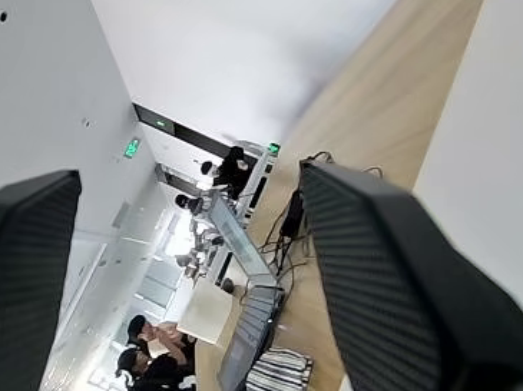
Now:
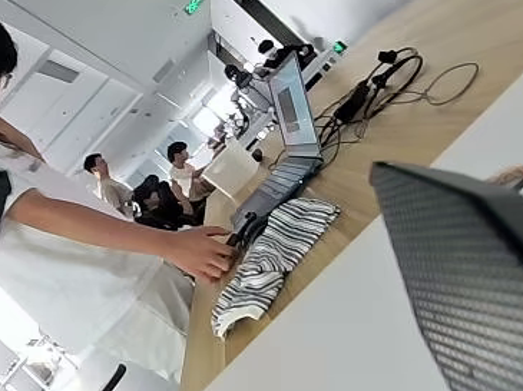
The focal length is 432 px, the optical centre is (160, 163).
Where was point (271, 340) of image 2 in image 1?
out of view
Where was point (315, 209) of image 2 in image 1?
[288, 366]
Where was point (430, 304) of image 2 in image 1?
on the gripper
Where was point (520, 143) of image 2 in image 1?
hidden
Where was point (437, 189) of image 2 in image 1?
on the gripper
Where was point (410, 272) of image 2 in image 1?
on the gripper
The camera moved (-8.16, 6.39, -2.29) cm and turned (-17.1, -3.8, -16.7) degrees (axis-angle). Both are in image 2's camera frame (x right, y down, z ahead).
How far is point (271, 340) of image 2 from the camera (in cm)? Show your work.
Match in image 1: out of view, so can't triangulate
Depth ≈ 46.7 cm
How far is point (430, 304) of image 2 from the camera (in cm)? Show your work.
Match in image 1: it moves with the camera, so can't triangulate
Depth ≈ 7.7 cm
